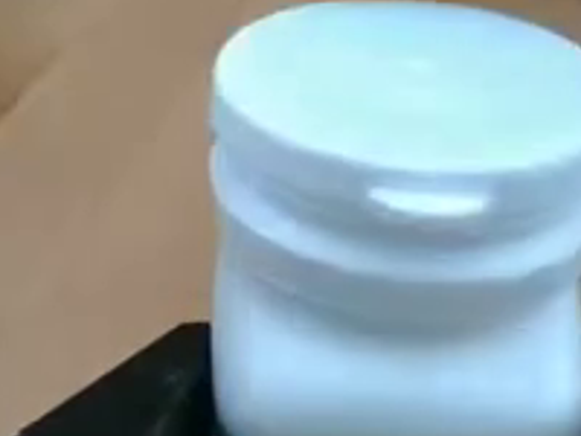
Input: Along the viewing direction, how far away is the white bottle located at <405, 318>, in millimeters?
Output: That's 80 mm.
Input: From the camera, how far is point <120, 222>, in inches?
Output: I'd estimate 10.6 in.
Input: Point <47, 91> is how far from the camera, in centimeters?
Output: Approximately 31.8 cm.
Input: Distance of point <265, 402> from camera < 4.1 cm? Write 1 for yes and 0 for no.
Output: 0
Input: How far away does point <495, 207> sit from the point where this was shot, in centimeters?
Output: Estimated at 7.5 cm.
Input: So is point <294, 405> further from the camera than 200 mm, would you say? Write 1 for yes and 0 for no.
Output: 0
